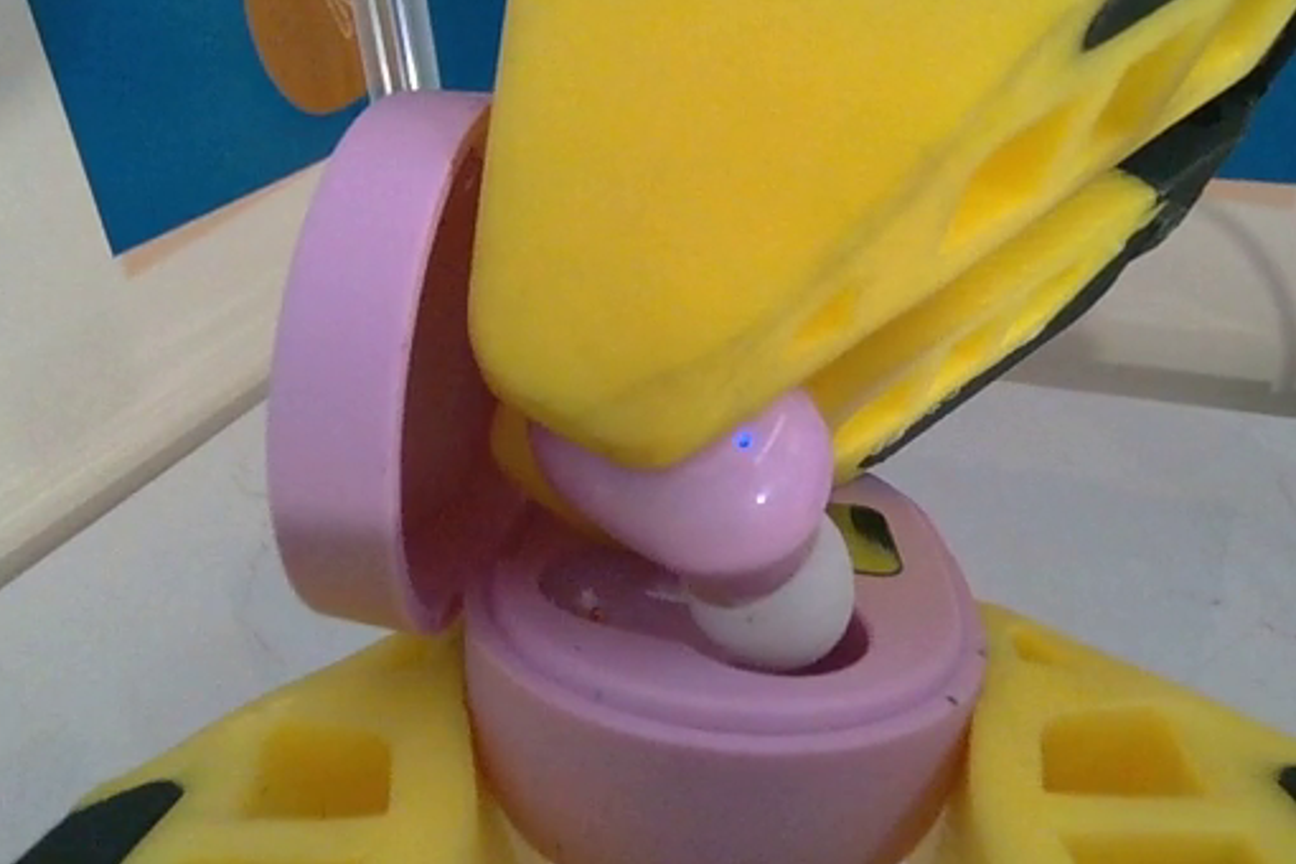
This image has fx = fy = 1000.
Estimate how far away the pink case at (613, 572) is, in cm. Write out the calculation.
Real size ~ 5.4 cm
Opposite edges: (290, 270), (908, 848)
Size in the image = sqrt((908 - 290)**2 + (848 - 270)**2) = 846 px
Depth = focal length * real size / size in the image = 1000 * 5.4 / 846 = 6.4 cm
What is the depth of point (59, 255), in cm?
55.9
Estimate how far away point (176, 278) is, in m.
0.633
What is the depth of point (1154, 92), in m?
0.062
